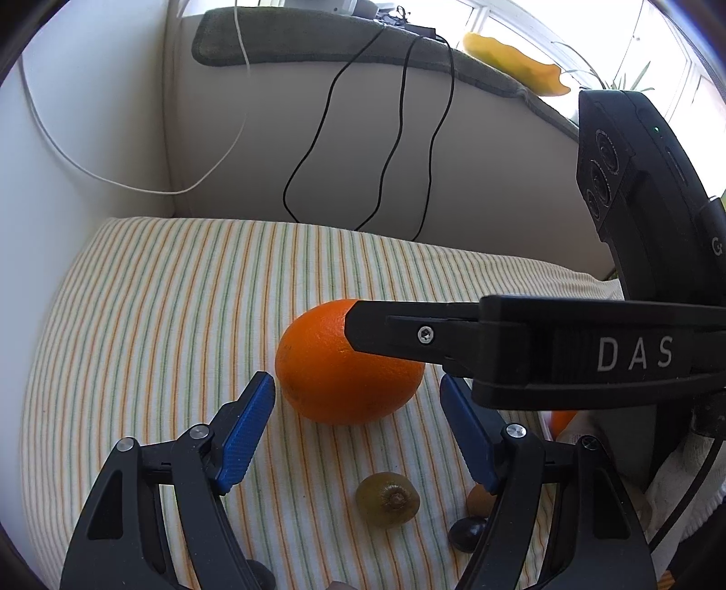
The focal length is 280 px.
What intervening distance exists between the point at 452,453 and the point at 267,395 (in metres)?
0.12

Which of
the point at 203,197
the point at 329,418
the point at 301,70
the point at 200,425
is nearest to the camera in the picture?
the point at 200,425

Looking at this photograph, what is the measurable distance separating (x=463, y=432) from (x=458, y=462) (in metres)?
0.09

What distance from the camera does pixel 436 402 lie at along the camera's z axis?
0.554ft

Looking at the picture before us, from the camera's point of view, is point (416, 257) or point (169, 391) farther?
point (416, 257)

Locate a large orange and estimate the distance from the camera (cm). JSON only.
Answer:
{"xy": [345, 368], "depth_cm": 11.2}

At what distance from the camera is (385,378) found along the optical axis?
4.55 inches

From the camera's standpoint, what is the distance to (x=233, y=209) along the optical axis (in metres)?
0.37

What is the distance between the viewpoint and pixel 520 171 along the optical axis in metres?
0.37

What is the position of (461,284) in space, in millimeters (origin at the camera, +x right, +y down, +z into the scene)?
(94, -16, 242)

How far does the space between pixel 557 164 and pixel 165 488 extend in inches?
24.38

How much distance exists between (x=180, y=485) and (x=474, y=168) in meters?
0.46

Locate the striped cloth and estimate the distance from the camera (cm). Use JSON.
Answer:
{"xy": [159, 295], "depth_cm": 15.8}

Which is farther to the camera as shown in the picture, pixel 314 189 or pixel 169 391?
pixel 314 189

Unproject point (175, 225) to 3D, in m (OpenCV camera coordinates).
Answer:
(-0.157, -0.065, 0.196)

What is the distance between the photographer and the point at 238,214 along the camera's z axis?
378 millimetres

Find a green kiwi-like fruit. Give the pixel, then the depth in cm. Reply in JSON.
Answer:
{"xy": [387, 499], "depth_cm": 10.6}

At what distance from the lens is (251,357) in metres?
0.15

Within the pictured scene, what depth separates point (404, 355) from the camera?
0.08 metres

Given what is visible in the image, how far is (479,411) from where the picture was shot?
0.265 feet
